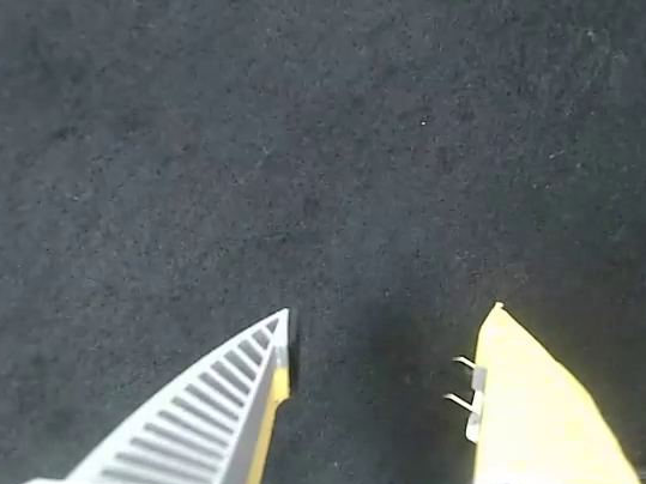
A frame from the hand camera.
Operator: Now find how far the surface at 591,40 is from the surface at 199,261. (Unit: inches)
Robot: About 5.8 inches apart.
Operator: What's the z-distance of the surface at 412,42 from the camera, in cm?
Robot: The camera is 17.6 centimeters from the surface at 412,42.
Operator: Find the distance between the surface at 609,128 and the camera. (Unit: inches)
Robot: Estimated at 7.1 inches.
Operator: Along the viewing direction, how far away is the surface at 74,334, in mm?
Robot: About 170 millimeters.
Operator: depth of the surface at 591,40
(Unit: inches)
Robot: The surface at 591,40 sits about 7.1 inches away.
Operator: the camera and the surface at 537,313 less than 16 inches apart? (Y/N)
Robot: Y
